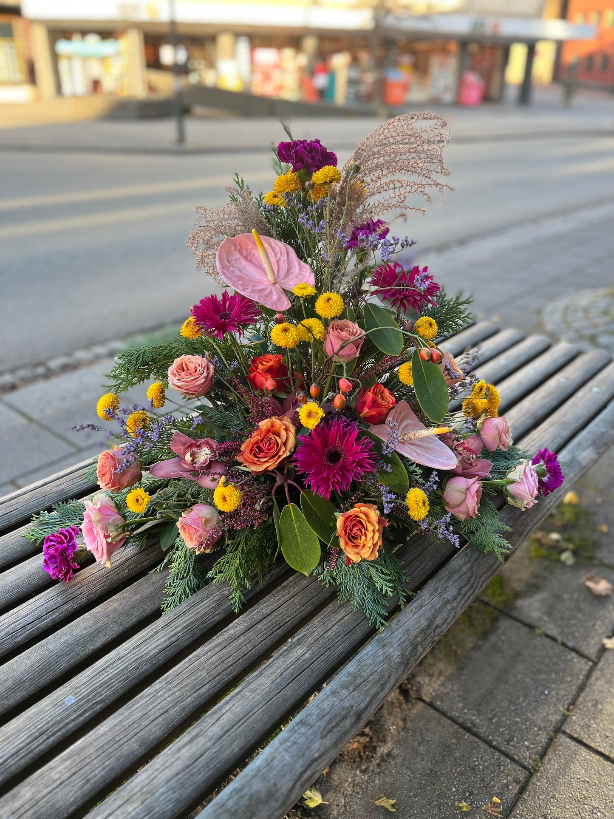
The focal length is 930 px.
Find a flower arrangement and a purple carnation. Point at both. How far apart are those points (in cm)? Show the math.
Flower arrangement: at (306, 397), depth ≈ 124.2 cm
Purple carnation: at (305, 155), depth ≈ 121.5 cm
Gap in the image plane ≈ 31.5 cm
Depth gap = 124.2 - 121.5 = 2.7 cm
Total distance = sqrt(gap in the image plane^2 + depth gap^2) = sqrt(31.5^2 + 2.7^2) = 31.6 cm
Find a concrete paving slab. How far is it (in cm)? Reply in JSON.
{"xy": [505, 686], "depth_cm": 157.4}
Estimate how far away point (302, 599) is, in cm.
121.8
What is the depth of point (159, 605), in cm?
122.3
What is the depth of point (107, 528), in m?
1.23
